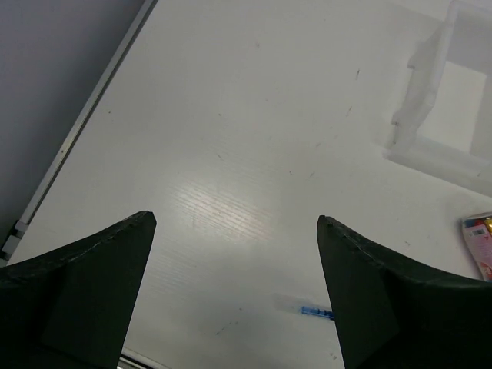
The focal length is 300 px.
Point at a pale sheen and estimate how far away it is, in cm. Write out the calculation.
Location: (223, 219)
Edges: (53, 184), (452, 184)
Apparent span = 452 − 53 = 399 px
Physical span ≈ 49.8 cm
Depth = focal length × physical span / apparent span = 300 × 49.8 / 399 = 37.4 cm
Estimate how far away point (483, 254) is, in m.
0.341
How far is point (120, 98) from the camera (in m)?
0.388
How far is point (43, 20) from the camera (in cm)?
33.6
